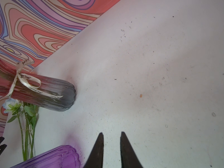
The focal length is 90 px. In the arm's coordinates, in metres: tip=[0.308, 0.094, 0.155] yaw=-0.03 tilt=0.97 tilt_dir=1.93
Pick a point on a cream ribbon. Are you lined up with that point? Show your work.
Cream ribbon: at (17, 72)
Where the gripper would land if lowered vertically: (140, 131)
Error right in the picture ≈ -0.224 m
Error up in the picture ≈ 0.118 m
Picture right, in the arm's axes = (cos(yaw), sin(yaw)) = (cos(-0.03), sin(-0.03)) = (1.000, -0.030)
Picture up, in the arm's axes = (-sin(yaw), cos(yaw)) = (0.030, 1.000)
Move = error right × picture right + error up × picture up = -0.224 × (1.000, -0.030) + 0.118 × (0.030, 1.000) = (-0.220, 0.125) m
Goal = tip + move = (0.308, 0.094) + (-0.220, 0.125) = (0.088, 0.219) m
Distance to move = √((-0.220)² + 0.125²) = 0.253 m
Lined up (within 0.02 m)? 0.253 ≥ 0.02, so no
